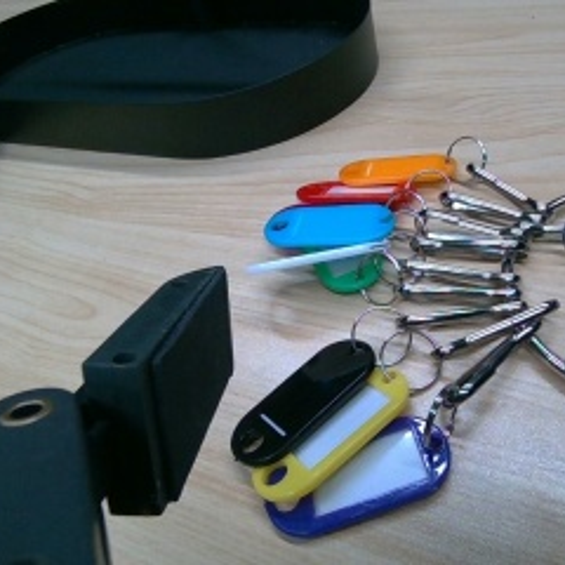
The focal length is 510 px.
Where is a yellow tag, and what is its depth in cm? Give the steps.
Pixel: (293, 476)
Endpoints: (265, 496), (406, 379)
Size in pixels = √((406 - 265)² + (496 - 379)²) = 183 px
Real size ≈ 4.7 cm
Depth = focal length × real size / size in pixels = 510 × 4.7 / 183 = 13.1 cm
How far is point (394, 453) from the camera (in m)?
0.13
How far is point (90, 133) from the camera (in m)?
0.26
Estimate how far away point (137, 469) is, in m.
0.07
